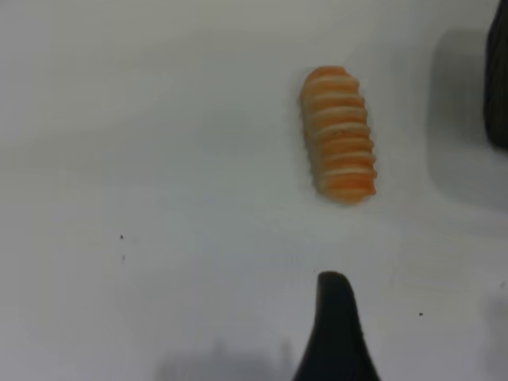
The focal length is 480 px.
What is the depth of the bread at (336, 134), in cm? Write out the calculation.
Actual size ≈ 14.9 cm
Edges: (324, 66), (350, 204)
Size in pixels = sqrt((350 - 324)^2 + (204 - 66)^2) = 140 px
Distance from the camera = focal length * actual size / size in pixels = 480 * 14.9 / 140 = 51.1 cm
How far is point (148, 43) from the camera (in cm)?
54.7
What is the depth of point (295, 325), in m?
0.45
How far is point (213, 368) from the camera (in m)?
0.44
